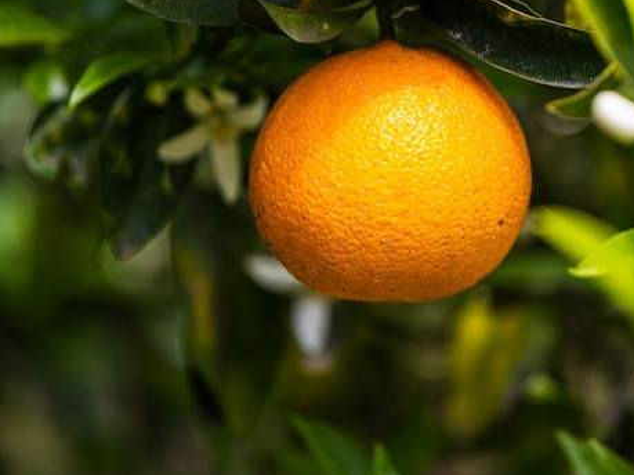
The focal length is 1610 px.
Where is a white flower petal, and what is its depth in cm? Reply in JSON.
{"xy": [227, 169], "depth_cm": 48.6}
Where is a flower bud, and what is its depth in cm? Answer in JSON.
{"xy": [619, 118], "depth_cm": 45.3}
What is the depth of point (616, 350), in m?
0.620
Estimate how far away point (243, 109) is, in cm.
47.6
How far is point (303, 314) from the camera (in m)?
0.576
